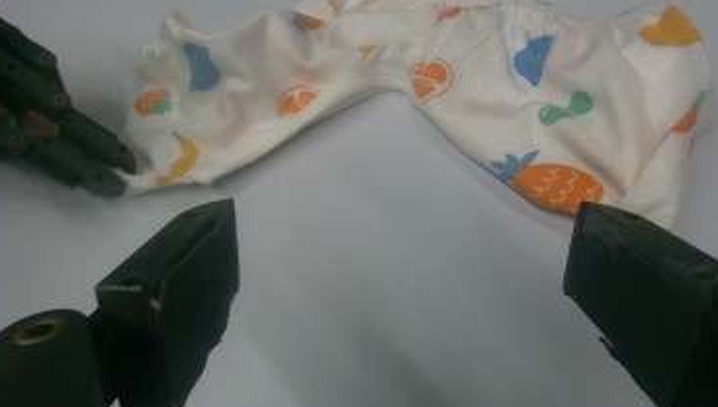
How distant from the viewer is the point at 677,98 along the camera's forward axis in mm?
173

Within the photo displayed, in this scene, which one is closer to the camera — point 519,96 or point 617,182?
point 617,182

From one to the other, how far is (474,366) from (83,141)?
209 mm

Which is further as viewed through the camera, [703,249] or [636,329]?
[703,249]

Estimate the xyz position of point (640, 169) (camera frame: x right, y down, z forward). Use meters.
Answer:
(0.115, -0.014, 0.172)

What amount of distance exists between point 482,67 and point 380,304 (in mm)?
138

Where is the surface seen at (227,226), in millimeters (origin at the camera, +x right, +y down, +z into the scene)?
(-27, 5, 88)

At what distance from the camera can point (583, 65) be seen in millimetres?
201

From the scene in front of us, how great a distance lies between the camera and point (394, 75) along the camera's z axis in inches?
9.34

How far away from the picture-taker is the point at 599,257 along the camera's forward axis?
8.3cm

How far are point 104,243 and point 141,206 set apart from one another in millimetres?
25

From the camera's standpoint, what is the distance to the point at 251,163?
0.226 m

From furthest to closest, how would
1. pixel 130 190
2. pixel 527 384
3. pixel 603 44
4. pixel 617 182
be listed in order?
pixel 130 190 > pixel 603 44 > pixel 617 182 > pixel 527 384

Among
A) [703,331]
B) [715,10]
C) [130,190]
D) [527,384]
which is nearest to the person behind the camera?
[703,331]

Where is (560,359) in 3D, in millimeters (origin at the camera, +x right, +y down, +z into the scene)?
(72, 55, 151)

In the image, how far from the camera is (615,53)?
0.194m

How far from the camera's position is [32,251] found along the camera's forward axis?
213 millimetres

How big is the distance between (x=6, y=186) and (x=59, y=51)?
0.437 feet

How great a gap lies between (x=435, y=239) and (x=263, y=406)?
0.095 m

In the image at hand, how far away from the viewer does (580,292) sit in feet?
0.294

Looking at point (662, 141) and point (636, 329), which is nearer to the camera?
point (636, 329)

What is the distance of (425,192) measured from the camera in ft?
0.656

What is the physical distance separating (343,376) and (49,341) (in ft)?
0.381
